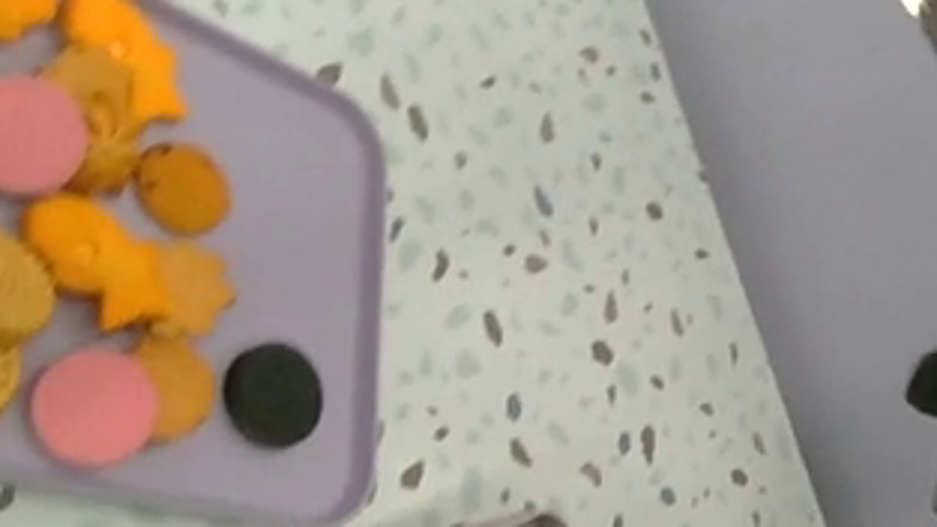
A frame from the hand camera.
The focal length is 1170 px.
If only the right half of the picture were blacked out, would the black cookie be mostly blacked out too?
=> no
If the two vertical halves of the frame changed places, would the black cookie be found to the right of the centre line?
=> yes
